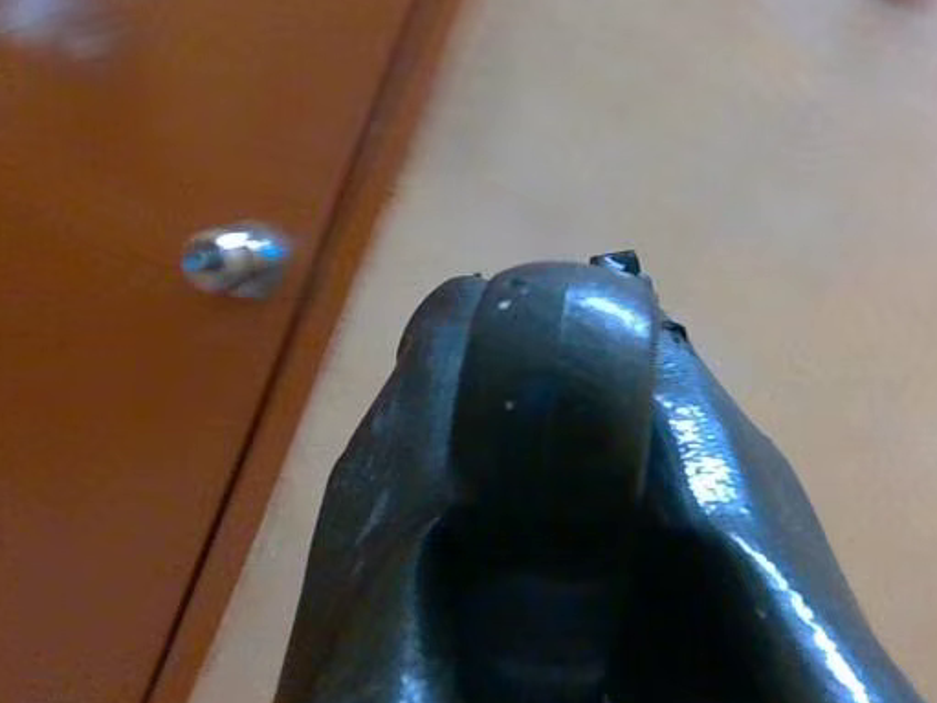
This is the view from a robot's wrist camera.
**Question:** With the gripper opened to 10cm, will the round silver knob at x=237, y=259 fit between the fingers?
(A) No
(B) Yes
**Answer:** B

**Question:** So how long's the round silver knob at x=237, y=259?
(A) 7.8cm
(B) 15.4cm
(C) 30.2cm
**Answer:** A

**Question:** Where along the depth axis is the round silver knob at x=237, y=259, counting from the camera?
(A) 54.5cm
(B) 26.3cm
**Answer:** A

